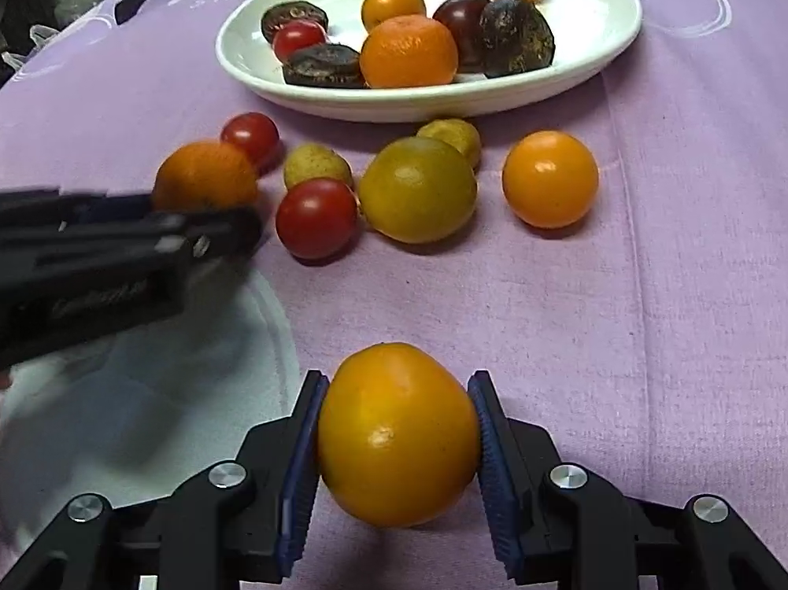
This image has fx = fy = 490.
Can you tell me whether the white oval plate or the dark fruit at (516, 36) is closer to the camera? Reply in plain English.
Answer:
Measured from the camera, the closer of the white oval plate and the dark fruit at (516, 36) is the dark fruit.
I'm about to grab the orange fruit at (398, 431). How wide is it? Reply in plain English.
Answer:
The real width of the orange fruit at (398, 431) is roughly 3.4 centimeters.
what depth is the orange fruit at (398, 431) at
Reply in plain English.
Answer:
The distance from the camera to the orange fruit at (398, 431) is 9.0 centimeters.
